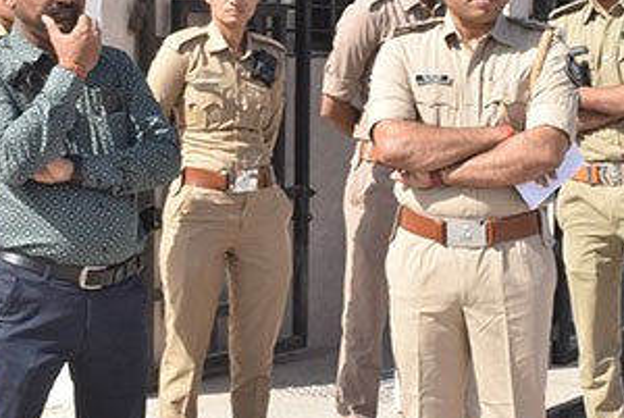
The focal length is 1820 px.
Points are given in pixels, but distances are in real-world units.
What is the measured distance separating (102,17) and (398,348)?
3598 millimetres

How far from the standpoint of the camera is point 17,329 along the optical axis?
15.7 feet

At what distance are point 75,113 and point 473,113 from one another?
47.1 inches

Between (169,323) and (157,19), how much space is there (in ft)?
8.71

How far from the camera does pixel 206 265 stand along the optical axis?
655cm

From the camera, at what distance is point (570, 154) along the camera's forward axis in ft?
17.3

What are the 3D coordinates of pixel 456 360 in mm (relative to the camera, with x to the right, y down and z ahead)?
(423, 444, 5332)

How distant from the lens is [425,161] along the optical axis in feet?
16.9

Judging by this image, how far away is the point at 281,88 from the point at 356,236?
0.71 m

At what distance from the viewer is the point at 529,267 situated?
5.23m

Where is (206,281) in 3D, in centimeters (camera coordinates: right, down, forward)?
(-38, 26, 657)

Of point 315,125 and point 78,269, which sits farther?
point 315,125

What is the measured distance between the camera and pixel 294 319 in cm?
965

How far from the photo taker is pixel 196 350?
6563mm

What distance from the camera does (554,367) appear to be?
9.58m

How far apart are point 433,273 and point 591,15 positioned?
2.14 meters

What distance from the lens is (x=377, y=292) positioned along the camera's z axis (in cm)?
719

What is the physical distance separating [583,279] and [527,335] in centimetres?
171

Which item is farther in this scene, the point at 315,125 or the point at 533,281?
the point at 315,125

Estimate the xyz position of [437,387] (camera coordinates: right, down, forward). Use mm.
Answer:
(367, 521, 5312)
